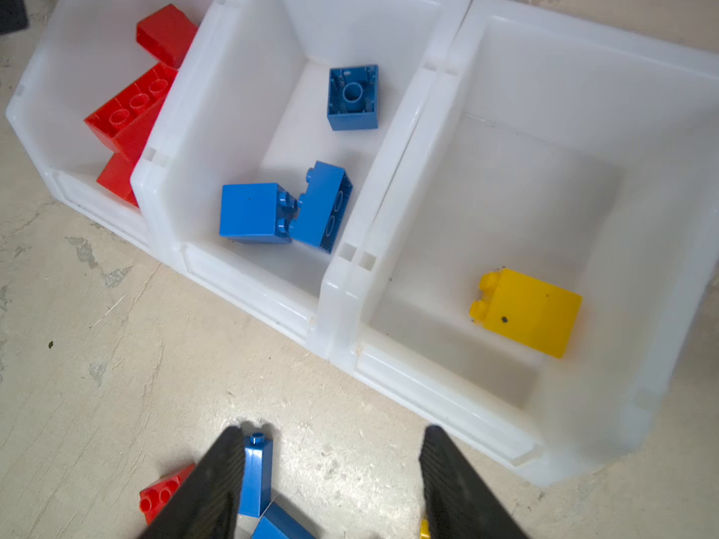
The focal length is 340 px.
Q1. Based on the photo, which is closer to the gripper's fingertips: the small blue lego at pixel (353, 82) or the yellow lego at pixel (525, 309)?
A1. the yellow lego

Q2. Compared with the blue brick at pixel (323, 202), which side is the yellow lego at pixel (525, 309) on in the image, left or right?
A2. right

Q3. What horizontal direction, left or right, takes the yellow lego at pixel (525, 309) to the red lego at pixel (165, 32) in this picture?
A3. left

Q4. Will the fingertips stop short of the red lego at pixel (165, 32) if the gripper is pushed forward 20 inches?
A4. no

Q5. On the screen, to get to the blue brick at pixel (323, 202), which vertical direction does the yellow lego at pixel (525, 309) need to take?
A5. up

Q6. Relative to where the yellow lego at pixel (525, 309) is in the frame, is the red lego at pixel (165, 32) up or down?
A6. up

